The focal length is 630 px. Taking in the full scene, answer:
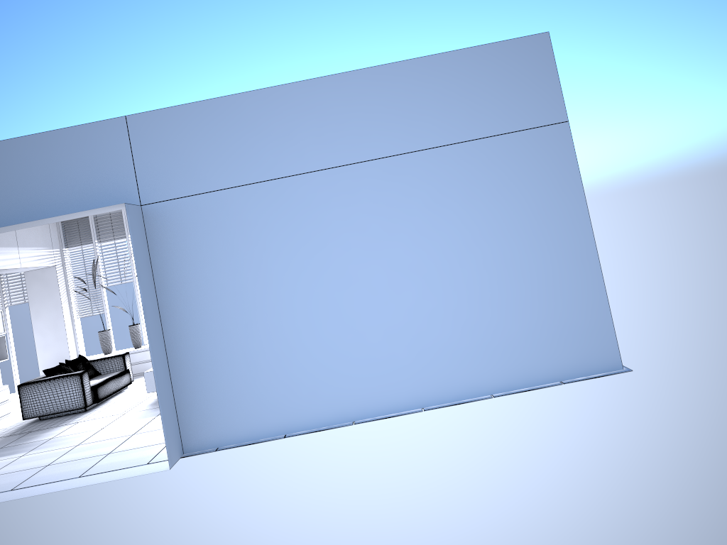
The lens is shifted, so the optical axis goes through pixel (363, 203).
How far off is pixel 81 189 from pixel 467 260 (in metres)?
3.52

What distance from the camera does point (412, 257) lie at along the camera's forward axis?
5.53m

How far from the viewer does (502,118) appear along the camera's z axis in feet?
18.3

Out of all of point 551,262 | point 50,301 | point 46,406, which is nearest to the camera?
point 551,262

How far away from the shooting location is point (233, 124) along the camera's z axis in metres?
5.65

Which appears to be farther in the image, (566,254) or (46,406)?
(46,406)

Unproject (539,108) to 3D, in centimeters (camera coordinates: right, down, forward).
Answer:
(158, -85, 559)

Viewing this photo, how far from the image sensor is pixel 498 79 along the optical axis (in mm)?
5619

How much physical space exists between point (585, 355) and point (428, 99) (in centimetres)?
263

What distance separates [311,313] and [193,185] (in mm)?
1557

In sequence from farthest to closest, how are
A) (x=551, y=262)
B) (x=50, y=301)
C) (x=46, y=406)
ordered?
(x=50, y=301) → (x=46, y=406) → (x=551, y=262)

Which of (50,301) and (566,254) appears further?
(50,301)

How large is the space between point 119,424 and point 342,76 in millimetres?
4812

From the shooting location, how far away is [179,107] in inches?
223

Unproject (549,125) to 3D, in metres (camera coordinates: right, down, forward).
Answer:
(1.66, -0.69, 5.58)

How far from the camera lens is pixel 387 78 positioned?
5.64 metres

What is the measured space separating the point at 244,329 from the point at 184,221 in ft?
3.64

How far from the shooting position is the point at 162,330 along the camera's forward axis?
554cm

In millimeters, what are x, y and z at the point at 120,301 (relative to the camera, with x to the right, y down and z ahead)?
(-8949, 3619, 23028)

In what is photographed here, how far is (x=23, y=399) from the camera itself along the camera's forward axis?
8.40 m

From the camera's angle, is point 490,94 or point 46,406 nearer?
point 490,94

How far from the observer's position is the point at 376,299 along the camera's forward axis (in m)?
5.52

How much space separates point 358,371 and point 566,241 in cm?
216
